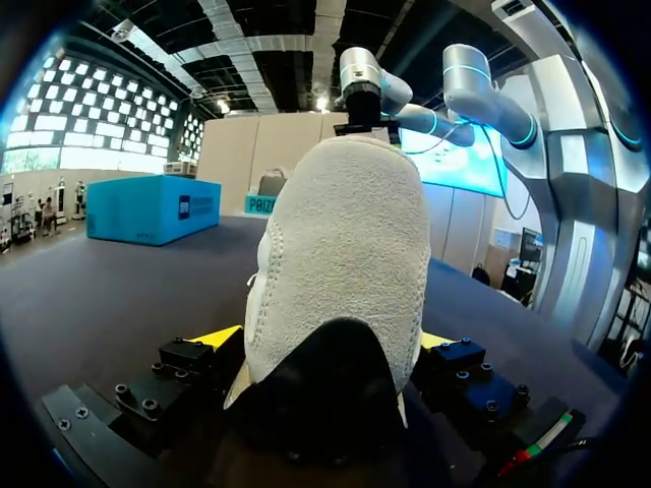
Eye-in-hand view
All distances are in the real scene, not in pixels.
Query: how far away is point 301,116 from point 169,253
Result: 7.7 feet
Query: distance from camera to point 283,90?
Result: 15.5 feet
Query: How far is point 169,253 from where the picture was taken?
Result: 1.0 feet
Query: Point 508,224: more than 3.7 feet from the lens or not?
Result: yes
Query: Could you work out the distance between point 296,134 and point 241,166?
Result: 2.4 feet
